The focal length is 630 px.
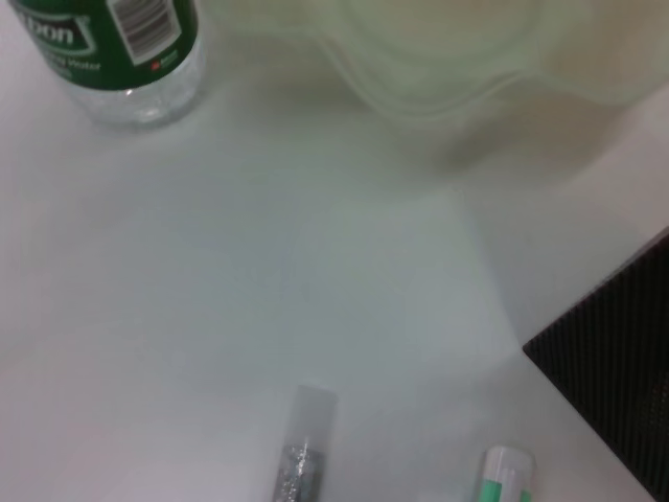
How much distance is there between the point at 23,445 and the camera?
21.0 centimetres

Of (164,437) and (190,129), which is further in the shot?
(190,129)

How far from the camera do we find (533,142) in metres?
0.26

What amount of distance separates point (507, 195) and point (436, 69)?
64 millimetres

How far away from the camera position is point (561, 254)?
0.24 meters

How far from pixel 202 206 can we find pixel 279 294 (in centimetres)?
4.7

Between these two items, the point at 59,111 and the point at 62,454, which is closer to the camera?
the point at 62,454

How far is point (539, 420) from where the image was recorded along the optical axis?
0.22 meters

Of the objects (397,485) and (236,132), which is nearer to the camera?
(397,485)

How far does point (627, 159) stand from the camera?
0.26m

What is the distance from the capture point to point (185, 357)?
22.3 cm

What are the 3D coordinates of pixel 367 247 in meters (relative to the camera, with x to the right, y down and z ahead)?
(0.010, -0.002, 0.240)

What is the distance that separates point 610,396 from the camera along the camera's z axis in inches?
7.54

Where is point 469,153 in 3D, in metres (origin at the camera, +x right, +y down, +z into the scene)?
(0.052, -0.040, 0.257)

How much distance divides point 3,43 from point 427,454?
23.9 centimetres

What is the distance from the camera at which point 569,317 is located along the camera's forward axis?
7.35 inches

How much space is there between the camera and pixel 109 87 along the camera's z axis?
22.5cm

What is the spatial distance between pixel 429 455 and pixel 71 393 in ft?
0.40

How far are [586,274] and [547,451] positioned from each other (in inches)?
2.65

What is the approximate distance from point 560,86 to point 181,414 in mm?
200

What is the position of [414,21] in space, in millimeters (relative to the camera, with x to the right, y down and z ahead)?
(32, -101, 278)
